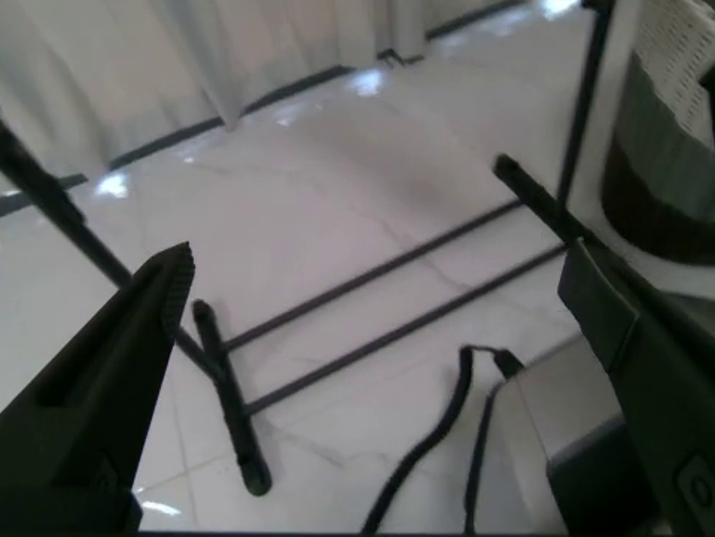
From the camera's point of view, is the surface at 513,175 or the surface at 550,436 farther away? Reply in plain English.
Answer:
I'd go with the surface at 513,175.
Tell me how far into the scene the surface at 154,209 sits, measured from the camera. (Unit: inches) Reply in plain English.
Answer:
47.5 inches.
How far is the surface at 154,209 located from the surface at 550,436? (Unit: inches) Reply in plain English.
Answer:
roughly 41.4 inches
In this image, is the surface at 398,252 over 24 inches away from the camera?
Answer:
yes
